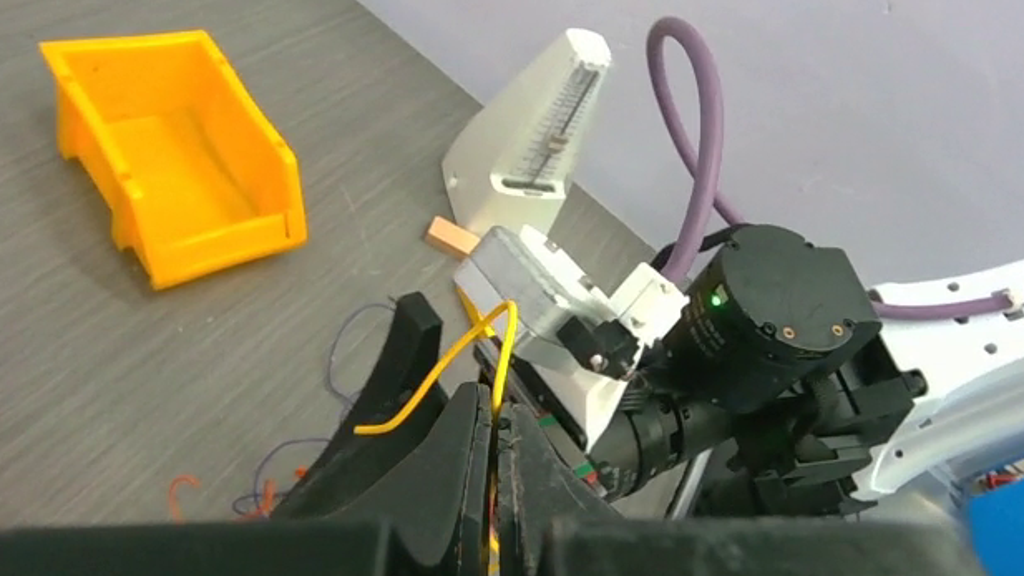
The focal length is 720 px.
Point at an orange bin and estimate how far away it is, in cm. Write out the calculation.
Pixel: (178, 145)
Edges: (140, 37), (213, 270)
Apparent span = √((213 - 140)² + (270 - 37)²) = 244 px
True span ≈ 18.4 cm
Distance from the camera = focal length × true span / apparent span = 720 × 18.4 / 244 = 54.3 cm
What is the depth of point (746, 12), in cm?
66.9
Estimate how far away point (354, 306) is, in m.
0.580
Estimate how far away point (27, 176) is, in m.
0.512
